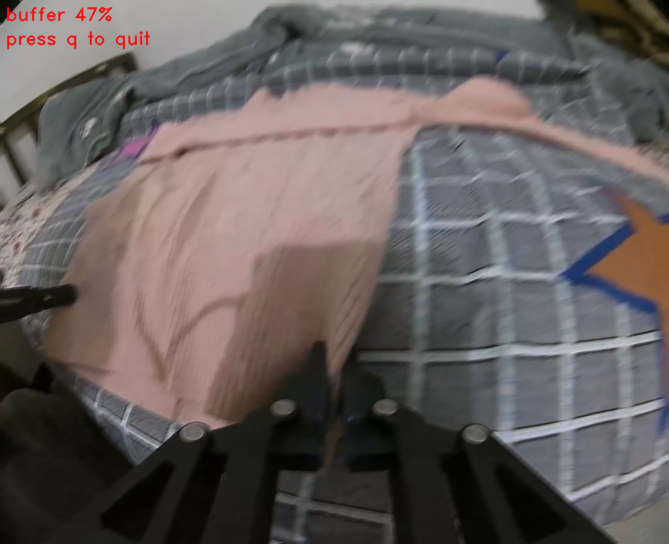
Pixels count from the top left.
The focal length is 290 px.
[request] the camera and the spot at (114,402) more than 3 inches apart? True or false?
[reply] true
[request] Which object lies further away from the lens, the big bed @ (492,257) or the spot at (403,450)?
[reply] the big bed @ (492,257)
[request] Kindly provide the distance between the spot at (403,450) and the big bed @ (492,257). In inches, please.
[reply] about 4.5 inches
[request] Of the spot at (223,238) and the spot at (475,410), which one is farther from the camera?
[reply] the spot at (223,238)
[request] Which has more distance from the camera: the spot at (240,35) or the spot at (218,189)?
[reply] the spot at (240,35)
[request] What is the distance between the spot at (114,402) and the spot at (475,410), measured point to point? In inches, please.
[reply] about 8.7 inches
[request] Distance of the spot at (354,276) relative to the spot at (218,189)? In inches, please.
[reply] about 5.8 inches
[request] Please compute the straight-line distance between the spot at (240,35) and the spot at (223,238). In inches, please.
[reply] about 25.2 inches
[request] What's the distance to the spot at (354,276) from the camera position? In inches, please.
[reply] about 5.1 inches
